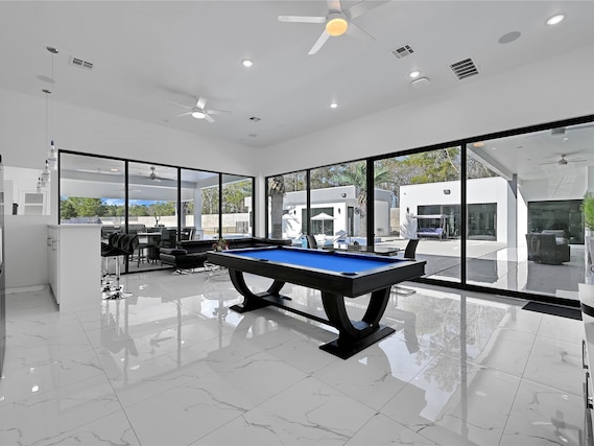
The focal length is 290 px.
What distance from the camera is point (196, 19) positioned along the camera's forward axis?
11.3ft

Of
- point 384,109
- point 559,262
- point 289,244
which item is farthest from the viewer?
point 289,244

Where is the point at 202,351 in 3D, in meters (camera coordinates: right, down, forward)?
(-0.94, 1.26, 2.84)

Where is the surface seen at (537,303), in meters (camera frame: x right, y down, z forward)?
(3.62, 1.21, 4.43)

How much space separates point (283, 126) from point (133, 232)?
460 centimetres

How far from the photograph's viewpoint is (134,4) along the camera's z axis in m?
3.20

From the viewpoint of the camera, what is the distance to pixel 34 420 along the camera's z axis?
1.85 m

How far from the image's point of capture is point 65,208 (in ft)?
19.9

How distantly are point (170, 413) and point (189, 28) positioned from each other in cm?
409

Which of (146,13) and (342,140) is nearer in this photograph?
(146,13)

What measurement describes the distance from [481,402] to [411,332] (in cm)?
124

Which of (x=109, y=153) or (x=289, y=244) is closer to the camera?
(x=109, y=153)

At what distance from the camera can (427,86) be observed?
5.10 meters

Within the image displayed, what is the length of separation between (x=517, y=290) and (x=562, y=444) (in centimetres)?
373

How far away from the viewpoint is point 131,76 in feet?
15.6

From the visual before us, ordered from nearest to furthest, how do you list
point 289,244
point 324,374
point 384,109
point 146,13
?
point 324,374, point 146,13, point 384,109, point 289,244

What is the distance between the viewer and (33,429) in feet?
5.81

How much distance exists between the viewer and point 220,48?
400 cm

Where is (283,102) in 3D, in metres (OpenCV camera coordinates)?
(-0.28, -2.43, 5.88)

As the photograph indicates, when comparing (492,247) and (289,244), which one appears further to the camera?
(289,244)

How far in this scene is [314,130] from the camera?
25.1ft

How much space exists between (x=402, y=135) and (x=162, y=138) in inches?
224

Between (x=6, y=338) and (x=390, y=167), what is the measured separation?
21.7 feet
